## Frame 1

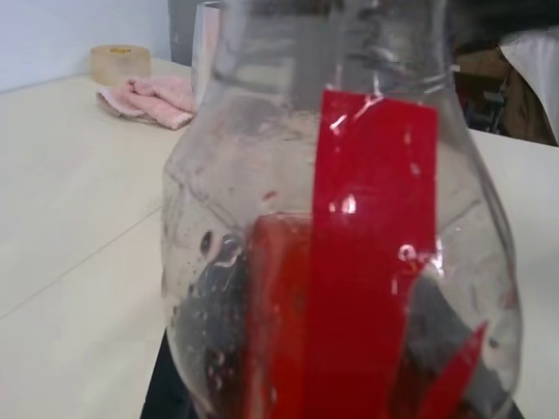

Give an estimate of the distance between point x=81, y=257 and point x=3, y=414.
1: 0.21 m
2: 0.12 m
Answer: 2
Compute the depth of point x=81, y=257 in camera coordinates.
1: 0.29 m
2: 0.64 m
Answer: 1
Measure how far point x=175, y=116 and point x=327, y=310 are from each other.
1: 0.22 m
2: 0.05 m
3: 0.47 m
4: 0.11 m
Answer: 3
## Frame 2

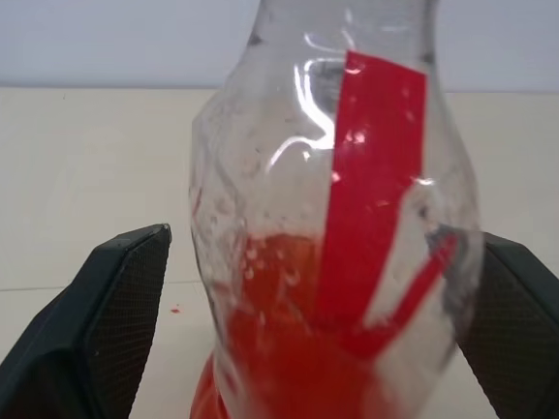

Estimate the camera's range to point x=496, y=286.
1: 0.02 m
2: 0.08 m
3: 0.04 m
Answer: 2
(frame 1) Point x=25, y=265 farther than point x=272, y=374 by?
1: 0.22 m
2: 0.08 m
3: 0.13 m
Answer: 1
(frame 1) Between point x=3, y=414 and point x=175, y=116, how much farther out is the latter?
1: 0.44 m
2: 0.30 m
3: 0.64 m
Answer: 2
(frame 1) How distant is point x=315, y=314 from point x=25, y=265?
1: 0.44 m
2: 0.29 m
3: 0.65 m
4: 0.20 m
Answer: 2
